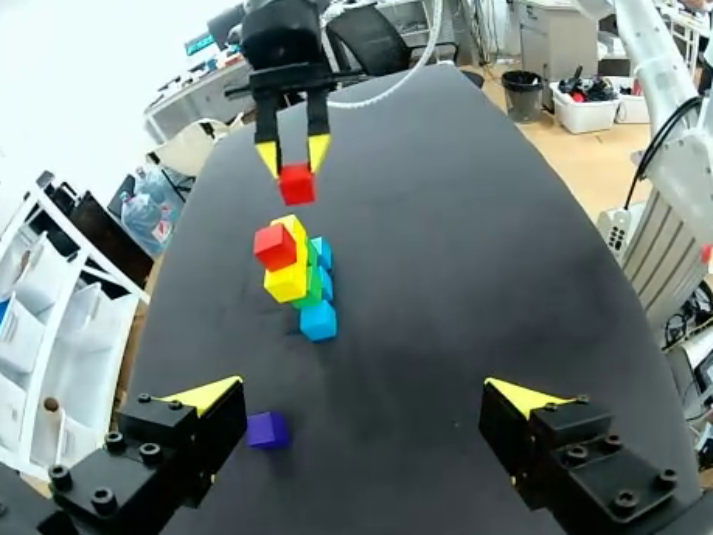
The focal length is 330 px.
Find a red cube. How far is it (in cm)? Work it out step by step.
Location: (295, 182)
Edges: (294, 163), (298, 204)
Size in pixels = sqrt((298 - 294)**2 + (204 - 163)**2) = 41 px
Physical size ~ 3.9 cm
Distance from the camera = focal length * physical size / size in pixels = 330 * 3.9 / 41 = 31.4 cm
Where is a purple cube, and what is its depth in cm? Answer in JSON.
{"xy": [264, 428], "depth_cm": 27.1}
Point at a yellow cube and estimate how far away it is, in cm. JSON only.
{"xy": [286, 283], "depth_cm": 29.8}
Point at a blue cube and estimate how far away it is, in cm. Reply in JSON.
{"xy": [317, 322], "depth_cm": 32.8}
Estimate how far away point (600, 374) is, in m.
0.232
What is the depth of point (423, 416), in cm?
26.9
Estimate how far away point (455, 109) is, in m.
0.564
